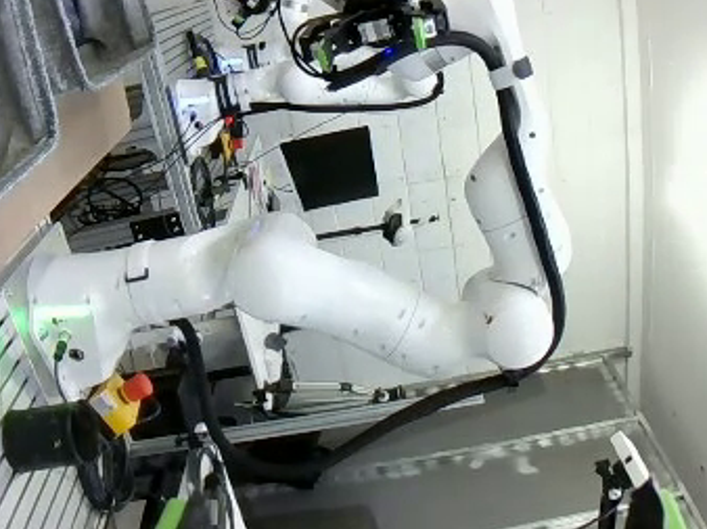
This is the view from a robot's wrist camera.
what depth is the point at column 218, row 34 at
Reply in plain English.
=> Roughly 2.53 metres.
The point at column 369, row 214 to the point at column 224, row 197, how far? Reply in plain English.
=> ~1.62 metres
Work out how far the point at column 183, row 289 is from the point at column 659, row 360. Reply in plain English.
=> Approximately 3.37 metres.
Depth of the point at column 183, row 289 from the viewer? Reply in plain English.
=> 0.98 metres.
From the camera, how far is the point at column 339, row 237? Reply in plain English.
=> 3.89 metres from the camera.
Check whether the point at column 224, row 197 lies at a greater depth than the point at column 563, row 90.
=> no
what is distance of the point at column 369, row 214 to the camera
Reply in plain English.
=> The depth is 3.92 metres.
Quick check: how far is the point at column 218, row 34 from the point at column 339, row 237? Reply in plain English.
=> I get 1.56 metres.
